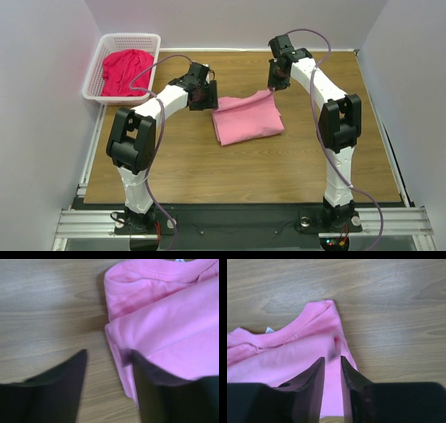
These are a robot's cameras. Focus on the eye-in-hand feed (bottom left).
How far do I need to slide sideways to line up with the shirt @ (173,315) (inches)? Round it. Tell me briefly. Answer: It comes to 3 inches right.
